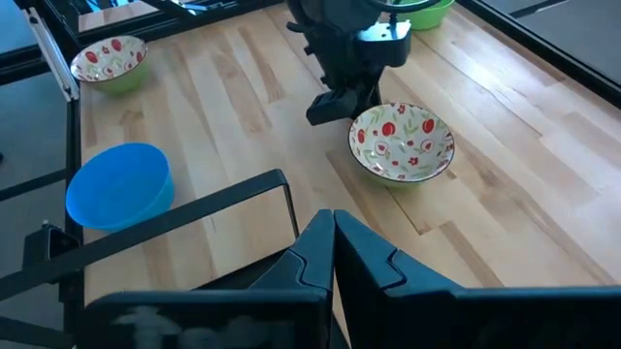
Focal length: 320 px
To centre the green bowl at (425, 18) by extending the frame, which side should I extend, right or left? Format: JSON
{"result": "right"}
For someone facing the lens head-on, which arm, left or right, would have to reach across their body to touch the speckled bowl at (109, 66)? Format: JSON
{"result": "left"}
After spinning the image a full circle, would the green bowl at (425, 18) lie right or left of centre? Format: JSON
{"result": "right"}
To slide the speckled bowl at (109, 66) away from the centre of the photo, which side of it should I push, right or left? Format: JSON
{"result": "right"}
